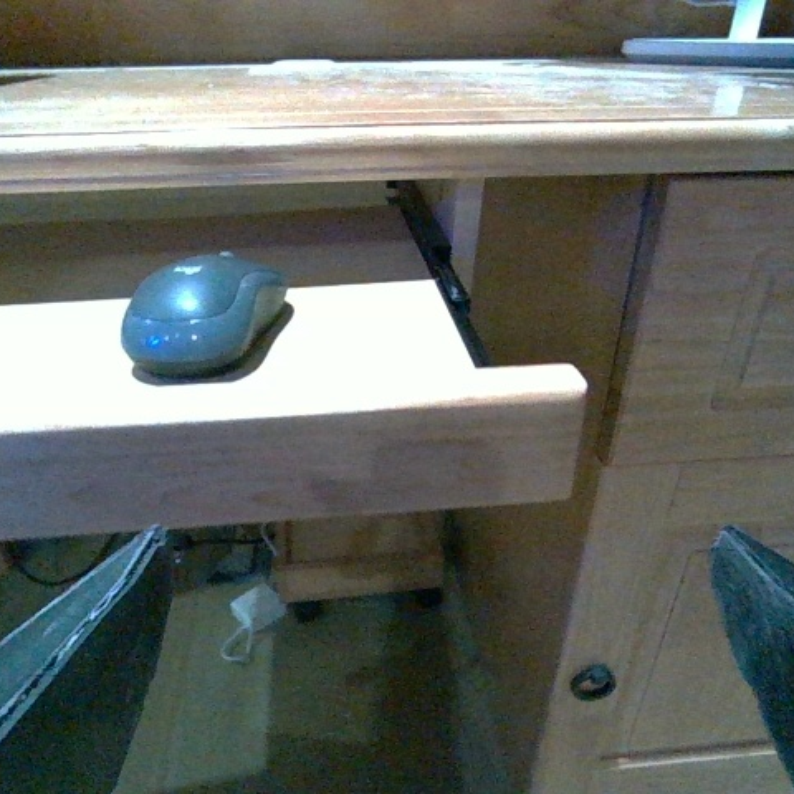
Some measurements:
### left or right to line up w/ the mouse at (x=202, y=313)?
left

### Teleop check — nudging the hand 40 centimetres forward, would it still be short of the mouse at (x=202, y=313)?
no

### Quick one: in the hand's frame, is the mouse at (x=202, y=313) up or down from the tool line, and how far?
down: 2.4 centimetres

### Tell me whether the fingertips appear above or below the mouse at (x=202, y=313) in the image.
below

